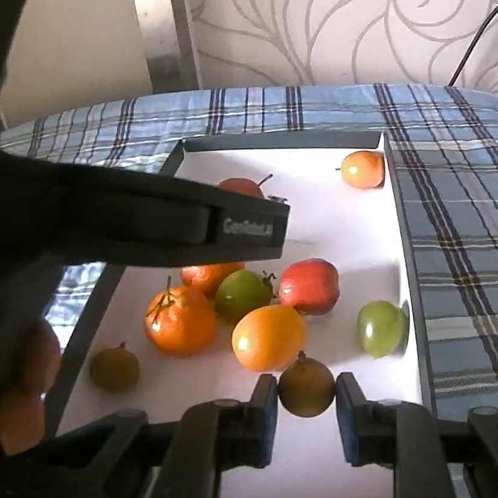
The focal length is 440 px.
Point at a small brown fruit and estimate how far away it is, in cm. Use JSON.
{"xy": [306, 387], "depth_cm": 12.3}
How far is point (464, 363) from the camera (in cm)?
22.4
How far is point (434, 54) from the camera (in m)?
0.568
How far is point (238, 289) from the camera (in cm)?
24.1
